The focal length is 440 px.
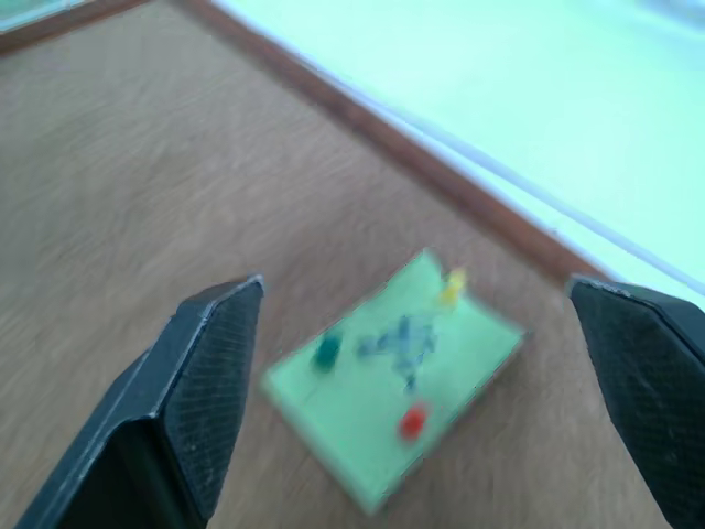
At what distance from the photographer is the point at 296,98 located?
0.226m

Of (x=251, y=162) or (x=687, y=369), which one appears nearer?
(x=687, y=369)

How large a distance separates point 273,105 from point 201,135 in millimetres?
41

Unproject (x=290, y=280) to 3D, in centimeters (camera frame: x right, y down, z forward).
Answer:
(-2.2, 0.7, 16.8)

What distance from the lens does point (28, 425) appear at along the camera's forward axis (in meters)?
0.133

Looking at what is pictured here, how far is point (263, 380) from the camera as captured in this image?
0.147 meters

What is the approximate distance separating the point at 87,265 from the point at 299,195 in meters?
0.088

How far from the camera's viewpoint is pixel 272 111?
21.9 cm

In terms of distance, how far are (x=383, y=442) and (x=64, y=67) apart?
24.1 cm

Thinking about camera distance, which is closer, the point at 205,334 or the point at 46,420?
the point at 205,334

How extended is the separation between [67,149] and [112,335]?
0.099m

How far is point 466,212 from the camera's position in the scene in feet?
0.633

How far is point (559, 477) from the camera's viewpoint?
136mm

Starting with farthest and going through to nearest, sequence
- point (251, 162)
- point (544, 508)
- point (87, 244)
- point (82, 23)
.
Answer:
point (82, 23)
point (251, 162)
point (87, 244)
point (544, 508)

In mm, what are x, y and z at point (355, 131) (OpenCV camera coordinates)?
(4, -65, 215)

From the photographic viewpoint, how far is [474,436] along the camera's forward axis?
14.1 cm

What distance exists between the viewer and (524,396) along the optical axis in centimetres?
14.9

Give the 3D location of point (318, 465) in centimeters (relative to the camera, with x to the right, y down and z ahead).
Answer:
(-0.8, 6.3, 13.4)

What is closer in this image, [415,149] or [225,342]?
[225,342]

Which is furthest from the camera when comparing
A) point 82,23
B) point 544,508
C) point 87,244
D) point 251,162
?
point 82,23

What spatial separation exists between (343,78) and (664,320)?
0.693 feet

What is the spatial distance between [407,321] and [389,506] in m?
0.061

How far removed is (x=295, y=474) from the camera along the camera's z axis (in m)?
0.132
